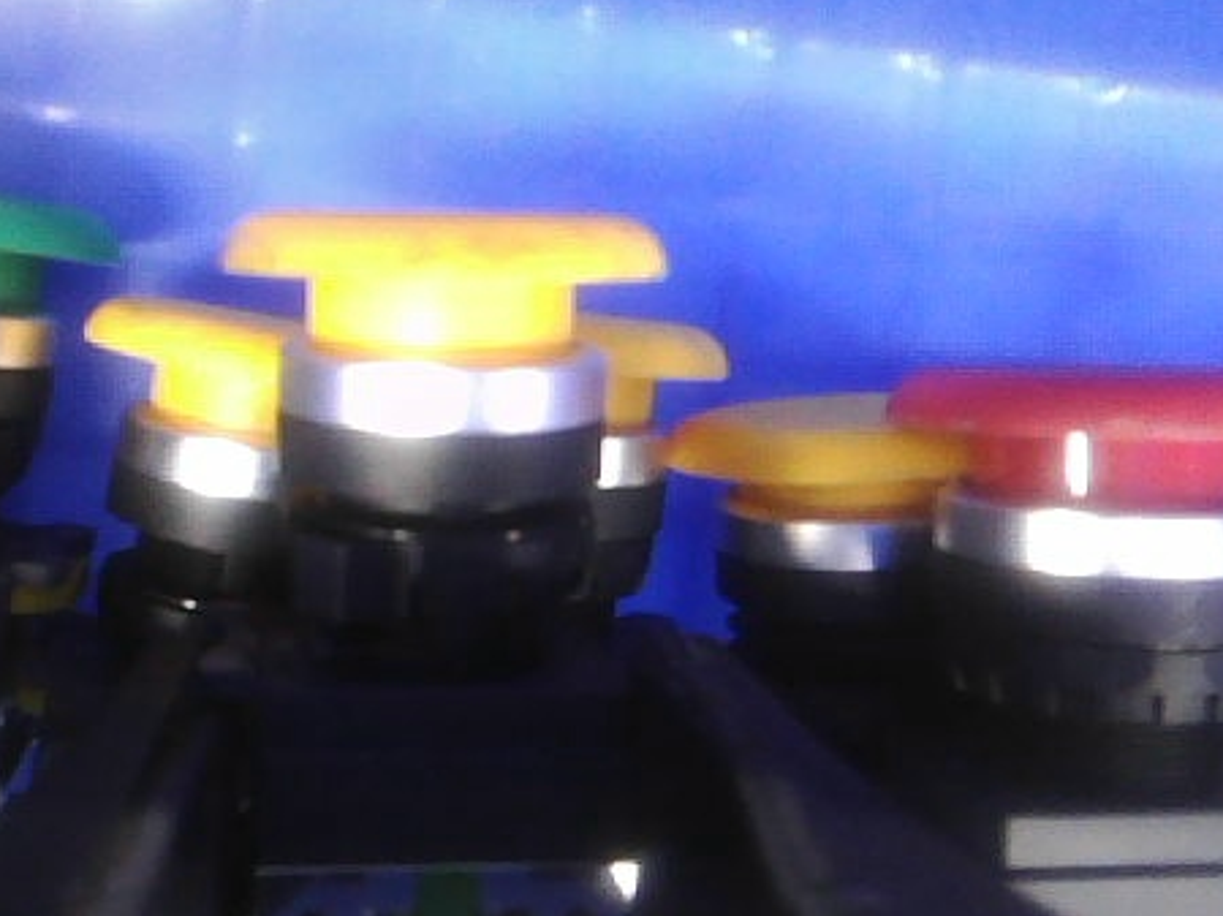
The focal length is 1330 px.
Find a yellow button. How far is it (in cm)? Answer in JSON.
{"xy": [403, 284], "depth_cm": 10.9}
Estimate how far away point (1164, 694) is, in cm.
11.7
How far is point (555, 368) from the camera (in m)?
0.111
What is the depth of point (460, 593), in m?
0.114
